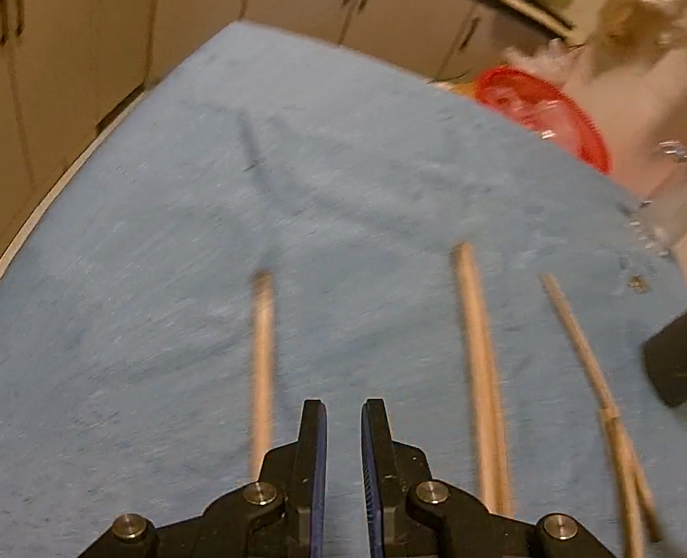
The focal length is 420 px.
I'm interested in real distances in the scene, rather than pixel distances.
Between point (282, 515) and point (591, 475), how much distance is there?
242mm

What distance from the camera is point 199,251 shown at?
0.23 metres

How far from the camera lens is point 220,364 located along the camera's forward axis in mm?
191

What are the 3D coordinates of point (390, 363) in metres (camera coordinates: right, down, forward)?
(0.025, 0.045, 0.222)

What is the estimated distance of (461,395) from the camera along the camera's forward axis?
22.4cm

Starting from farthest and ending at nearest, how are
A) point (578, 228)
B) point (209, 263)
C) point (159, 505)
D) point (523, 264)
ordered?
point (578, 228)
point (523, 264)
point (209, 263)
point (159, 505)

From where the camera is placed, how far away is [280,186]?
0.28 m

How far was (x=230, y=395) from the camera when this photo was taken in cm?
18.3

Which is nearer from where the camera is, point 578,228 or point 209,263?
point 209,263

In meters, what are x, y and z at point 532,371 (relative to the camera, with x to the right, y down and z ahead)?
(0.125, 0.059, 0.253)

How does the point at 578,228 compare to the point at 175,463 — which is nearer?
the point at 175,463

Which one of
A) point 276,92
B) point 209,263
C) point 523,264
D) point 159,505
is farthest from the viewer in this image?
point 276,92

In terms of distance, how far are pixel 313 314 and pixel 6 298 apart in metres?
0.17

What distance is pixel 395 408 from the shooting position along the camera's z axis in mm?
207

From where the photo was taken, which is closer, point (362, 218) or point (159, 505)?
point (159, 505)

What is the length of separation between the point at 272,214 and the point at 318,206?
3.4 centimetres

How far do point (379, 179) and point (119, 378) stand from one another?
23.3cm

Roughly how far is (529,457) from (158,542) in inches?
8.52

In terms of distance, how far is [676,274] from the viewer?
453 millimetres

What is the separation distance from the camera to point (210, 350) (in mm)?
193

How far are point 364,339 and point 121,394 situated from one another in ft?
0.42

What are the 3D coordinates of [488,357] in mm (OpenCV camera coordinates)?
(89, 47, 244)

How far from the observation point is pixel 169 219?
23.1 cm
